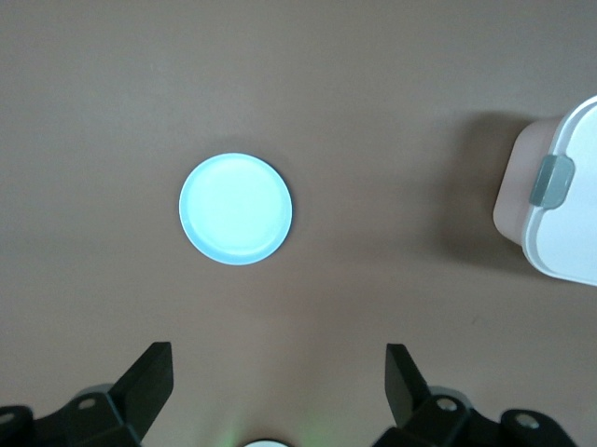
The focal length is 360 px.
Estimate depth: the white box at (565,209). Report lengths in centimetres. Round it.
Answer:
45
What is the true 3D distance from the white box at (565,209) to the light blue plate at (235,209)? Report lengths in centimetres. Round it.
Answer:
47
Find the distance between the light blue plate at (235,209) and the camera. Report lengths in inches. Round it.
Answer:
24
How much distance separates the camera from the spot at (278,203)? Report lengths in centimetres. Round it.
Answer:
60
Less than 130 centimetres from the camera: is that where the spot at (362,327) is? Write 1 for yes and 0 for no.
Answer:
1
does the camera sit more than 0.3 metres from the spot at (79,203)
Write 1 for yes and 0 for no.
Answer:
1
